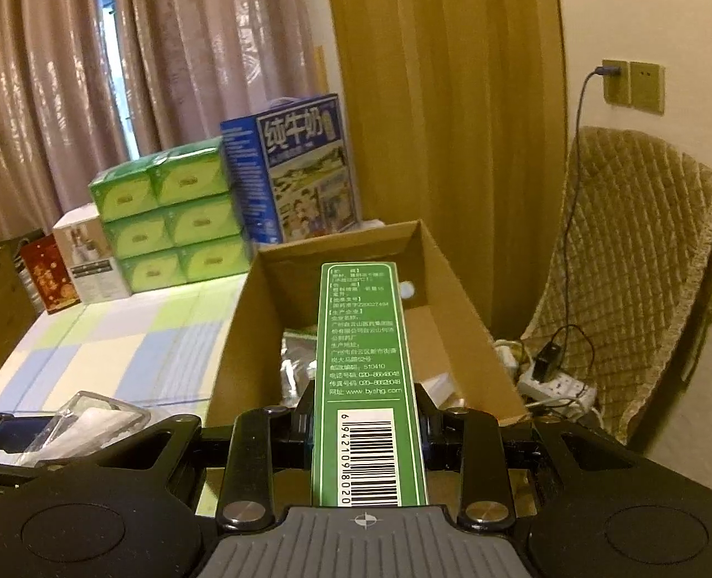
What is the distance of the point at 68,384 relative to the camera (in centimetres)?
52.7

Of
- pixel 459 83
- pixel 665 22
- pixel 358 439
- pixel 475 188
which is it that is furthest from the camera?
pixel 475 188

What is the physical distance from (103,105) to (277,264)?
1401 mm

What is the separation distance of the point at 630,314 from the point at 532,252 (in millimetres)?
379

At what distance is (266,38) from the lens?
4.310 ft

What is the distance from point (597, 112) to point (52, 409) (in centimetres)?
110.8

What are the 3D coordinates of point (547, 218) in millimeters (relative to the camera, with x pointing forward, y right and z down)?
(924, 463, -171)

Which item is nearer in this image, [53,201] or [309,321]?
[309,321]

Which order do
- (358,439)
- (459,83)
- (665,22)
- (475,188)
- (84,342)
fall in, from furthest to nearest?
(475,188) > (459,83) > (84,342) > (665,22) > (358,439)

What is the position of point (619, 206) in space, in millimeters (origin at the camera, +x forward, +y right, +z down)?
(624, 469, -148)

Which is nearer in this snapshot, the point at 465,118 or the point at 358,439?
the point at 358,439

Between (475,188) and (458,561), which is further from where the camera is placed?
(475,188)

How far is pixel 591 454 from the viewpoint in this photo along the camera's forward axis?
0.235ft

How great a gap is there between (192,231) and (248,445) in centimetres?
68.1

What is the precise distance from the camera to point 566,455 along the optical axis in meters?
0.07

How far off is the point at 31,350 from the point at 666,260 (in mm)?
1130

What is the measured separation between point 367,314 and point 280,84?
4.996ft

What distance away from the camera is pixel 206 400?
47.3 centimetres

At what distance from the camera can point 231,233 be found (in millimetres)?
699

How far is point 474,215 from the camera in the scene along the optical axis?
2.929ft

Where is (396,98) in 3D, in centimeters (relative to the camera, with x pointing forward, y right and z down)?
(74.5, 7.7, -37.0)

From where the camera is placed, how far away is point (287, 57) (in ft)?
4.58

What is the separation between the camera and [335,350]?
0.401 ft
